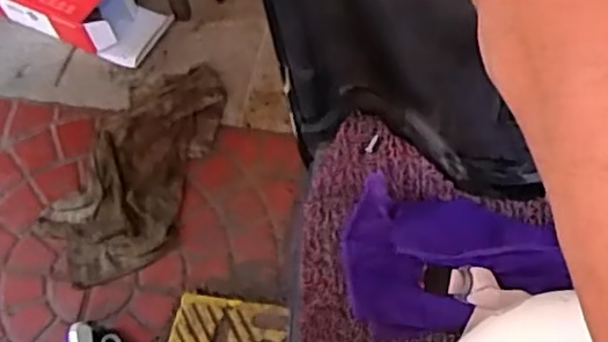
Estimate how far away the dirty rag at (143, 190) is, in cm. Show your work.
Edges: (214, 68), (72, 283)
Real span ≈ 35.9 cm
Span in pixels = √((214 − 72)² + (283 − 68)²) = 258 px
Focal length ≈ 720 px
Depth = focal length × real span ÷ span in pixels = 720 × 35.9 ÷ 258 = 100.2 cm
